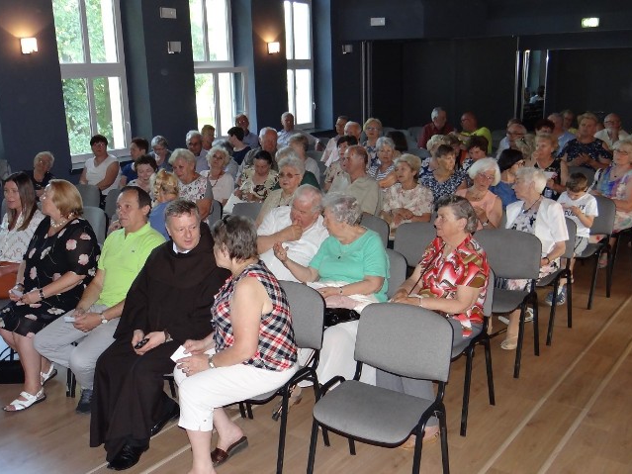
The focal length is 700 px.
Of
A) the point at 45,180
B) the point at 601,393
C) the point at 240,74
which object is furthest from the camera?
the point at 240,74

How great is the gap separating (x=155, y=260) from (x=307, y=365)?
1.00 meters

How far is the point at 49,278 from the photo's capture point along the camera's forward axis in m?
4.36

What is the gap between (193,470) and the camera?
341 cm

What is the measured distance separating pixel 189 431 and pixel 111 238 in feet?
4.94

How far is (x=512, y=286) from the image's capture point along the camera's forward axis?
4853 millimetres

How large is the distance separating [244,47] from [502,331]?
797 cm

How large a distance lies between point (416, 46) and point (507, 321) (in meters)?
9.67

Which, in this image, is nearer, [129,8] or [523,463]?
[523,463]

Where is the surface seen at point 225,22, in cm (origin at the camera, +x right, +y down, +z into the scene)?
(-151, -355, 1151)

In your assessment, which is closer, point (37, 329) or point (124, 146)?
point (37, 329)

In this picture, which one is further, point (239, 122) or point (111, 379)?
point (239, 122)

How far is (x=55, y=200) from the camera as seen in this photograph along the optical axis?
4289 millimetres

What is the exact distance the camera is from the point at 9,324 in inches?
172

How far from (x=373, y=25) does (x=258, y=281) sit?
1057 centimetres

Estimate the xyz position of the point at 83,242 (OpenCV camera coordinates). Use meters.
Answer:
(-1.45, 0.04, 4.32)

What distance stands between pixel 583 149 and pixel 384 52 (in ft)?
22.0

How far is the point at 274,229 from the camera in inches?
184

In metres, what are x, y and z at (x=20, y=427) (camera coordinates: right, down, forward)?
(-1.75, 1.13, 4.09)

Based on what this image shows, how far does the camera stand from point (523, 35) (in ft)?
41.0

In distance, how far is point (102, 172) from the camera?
8.29 metres

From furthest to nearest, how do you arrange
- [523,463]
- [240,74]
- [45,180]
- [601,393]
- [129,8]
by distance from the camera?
1. [240,74]
2. [129,8]
3. [45,180]
4. [601,393]
5. [523,463]

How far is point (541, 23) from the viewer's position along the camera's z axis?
12225mm
